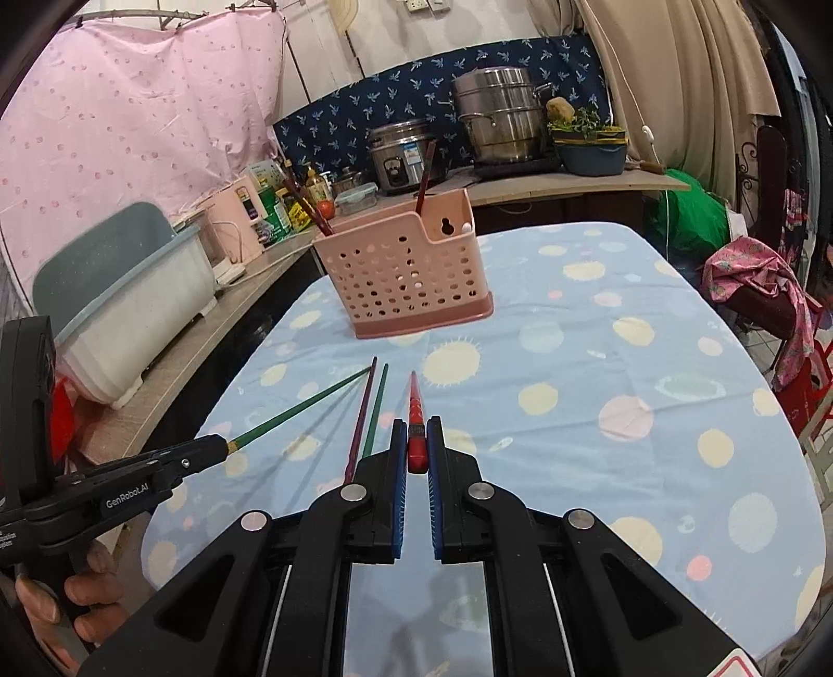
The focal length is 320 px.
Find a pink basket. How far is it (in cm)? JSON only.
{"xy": [403, 271], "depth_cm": 35.7}
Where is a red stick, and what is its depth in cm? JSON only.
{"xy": [363, 412], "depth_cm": 31.8}
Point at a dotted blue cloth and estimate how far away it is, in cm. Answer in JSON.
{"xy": [603, 391], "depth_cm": 24.3}
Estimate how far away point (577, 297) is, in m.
0.354
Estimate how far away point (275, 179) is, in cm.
118.7
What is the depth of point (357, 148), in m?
1.206
